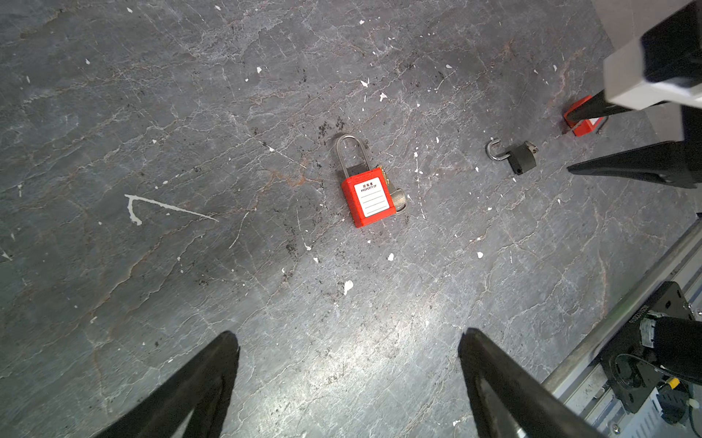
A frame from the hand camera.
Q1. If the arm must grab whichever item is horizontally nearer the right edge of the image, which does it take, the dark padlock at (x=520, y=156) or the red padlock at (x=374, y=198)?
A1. the dark padlock

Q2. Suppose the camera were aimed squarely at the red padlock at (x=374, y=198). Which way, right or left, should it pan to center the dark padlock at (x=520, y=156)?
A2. right

